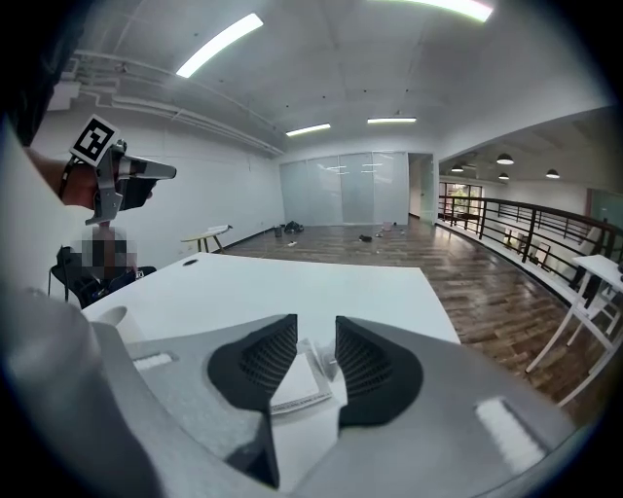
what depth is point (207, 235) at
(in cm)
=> Maybe 121.8 cm.
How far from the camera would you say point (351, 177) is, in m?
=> Roughly 4.067 m from the viewpoint.
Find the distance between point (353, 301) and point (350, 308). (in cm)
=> Roughly 2.1 cm in a straight line.
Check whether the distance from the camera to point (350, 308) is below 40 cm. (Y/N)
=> Y
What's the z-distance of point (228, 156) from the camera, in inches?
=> Roughly 110.6 in.
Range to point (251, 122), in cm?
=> Its depth is about 297.5 cm.
